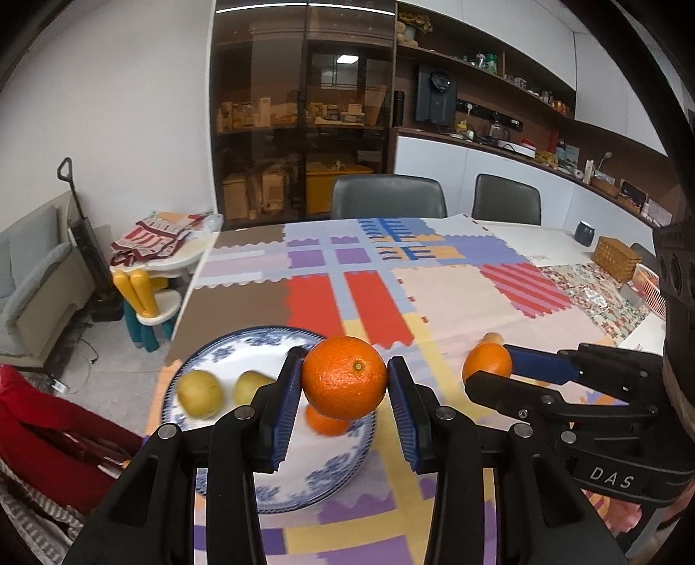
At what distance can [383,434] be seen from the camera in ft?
0.747

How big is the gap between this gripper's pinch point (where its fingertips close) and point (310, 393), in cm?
2.8

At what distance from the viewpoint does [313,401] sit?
10.7 cm

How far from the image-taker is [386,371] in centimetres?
11.6

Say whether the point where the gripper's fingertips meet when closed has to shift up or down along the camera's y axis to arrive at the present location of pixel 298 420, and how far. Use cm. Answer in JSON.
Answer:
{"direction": "down", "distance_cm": 8.5}

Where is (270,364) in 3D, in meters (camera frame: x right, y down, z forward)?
(-0.084, 0.078, 0.287)

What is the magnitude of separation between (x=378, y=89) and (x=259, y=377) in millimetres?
1338

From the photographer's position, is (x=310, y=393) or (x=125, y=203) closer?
(x=310, y=393)

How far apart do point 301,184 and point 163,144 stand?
2.978 feet

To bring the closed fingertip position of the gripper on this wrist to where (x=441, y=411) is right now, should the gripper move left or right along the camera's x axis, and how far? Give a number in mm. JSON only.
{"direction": "right", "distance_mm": 32}

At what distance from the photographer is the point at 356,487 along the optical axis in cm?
18.5

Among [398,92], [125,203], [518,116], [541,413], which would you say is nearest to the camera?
[541,413]

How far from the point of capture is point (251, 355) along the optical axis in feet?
0.965

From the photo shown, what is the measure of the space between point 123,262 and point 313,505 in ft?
4.217

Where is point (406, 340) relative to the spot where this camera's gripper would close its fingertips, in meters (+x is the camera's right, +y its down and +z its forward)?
(0.080, 0.023, 0.202)

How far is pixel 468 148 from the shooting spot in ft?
3.600

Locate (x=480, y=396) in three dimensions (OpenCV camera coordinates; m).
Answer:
(0.075, 0.056, 0.128)

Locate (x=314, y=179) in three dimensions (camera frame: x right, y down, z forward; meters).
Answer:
(-0.140, -0.544, 1.168)

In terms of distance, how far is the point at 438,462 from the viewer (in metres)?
0.065

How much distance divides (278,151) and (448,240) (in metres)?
0.985

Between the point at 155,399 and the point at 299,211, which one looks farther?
the point at 299,211

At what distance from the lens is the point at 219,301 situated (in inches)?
15.02

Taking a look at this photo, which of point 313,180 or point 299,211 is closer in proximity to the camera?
point 313,180

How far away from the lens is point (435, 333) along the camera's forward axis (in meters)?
0.345

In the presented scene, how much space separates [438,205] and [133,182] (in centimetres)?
167.9

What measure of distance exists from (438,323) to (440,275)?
138mm

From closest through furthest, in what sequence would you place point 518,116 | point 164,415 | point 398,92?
1. point 164,415
2. point 398,92
3. point 518,116
